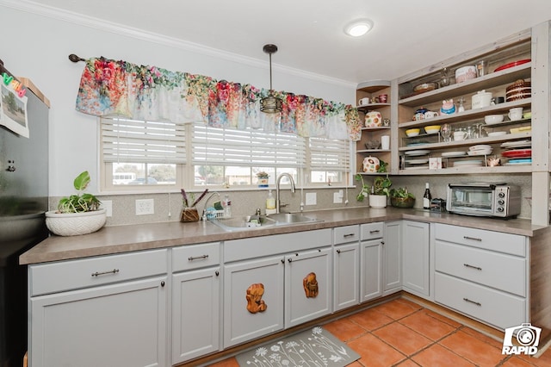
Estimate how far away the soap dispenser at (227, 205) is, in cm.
240.6
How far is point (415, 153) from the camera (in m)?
3.000
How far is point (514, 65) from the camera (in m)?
2.219
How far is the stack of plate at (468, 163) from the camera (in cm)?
256.1
